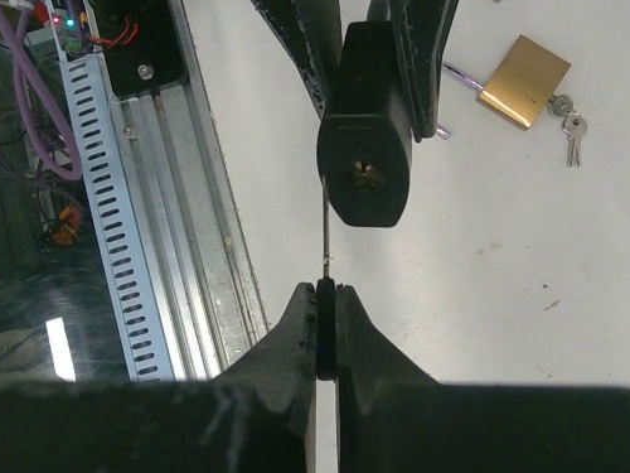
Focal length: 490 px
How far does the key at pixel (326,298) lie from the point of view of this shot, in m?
Depth: 0.128 metres.
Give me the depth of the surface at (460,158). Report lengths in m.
Looks like 0.417 metres.
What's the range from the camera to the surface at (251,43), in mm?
About 445 millimetres from the camera.
